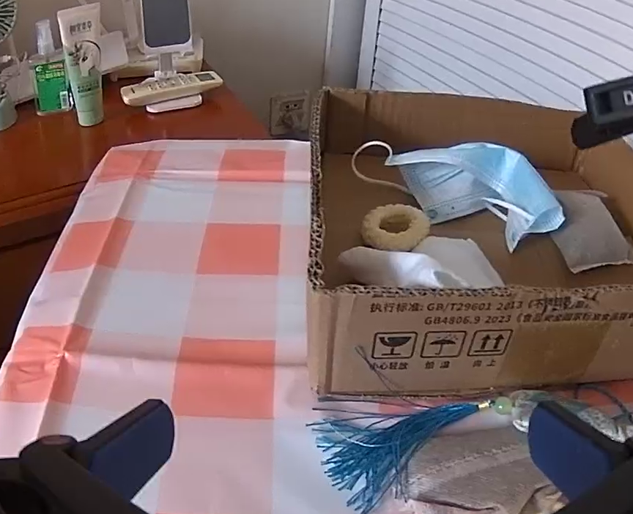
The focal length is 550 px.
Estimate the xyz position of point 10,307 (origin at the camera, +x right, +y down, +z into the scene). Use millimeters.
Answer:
(-368, 57, 580)

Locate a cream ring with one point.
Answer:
(394, 225)

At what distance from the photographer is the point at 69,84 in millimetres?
657

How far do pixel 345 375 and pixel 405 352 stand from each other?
3.3cm

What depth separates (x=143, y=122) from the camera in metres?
0.66

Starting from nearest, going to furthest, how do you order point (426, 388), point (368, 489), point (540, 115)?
point (368, 489)
point (426, 388)
point (540, 115)

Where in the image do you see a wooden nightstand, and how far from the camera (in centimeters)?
(12,158), 58.4 centimeters

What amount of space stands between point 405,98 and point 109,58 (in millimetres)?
520

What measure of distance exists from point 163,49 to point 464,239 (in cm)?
50.3

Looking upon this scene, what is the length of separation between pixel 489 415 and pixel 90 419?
213 mm

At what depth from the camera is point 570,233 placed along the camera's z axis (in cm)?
34.8

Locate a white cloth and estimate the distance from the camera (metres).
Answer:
[423,263], 0.256 metres

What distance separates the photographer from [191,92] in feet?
2.27

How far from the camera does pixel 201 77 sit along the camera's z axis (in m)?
0.71

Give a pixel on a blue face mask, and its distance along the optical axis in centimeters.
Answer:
[476,184], 39.1 centimeters

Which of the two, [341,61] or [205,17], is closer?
[205,17]

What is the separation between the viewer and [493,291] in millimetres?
237

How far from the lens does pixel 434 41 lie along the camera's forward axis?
0.84 metres

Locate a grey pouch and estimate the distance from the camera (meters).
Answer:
(590, 240), 0.341 meters

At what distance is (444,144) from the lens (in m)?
0.46

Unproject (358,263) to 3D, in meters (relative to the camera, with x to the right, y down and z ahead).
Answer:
(0.024, 0.004, 0.310)

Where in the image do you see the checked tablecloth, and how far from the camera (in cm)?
(182, 261), 36.7 cm

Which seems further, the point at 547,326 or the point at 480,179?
the point at 480,179
